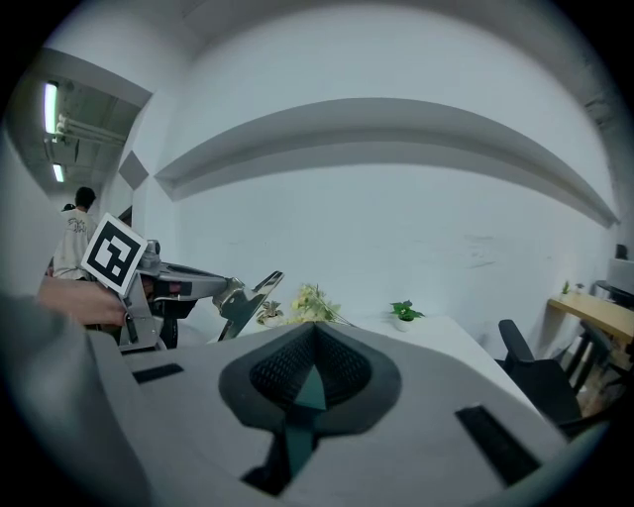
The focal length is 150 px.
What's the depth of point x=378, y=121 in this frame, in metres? 0.415
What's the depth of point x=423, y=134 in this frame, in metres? 0.420
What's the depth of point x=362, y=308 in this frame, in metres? 0.524
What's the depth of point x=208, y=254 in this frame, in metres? 0.682
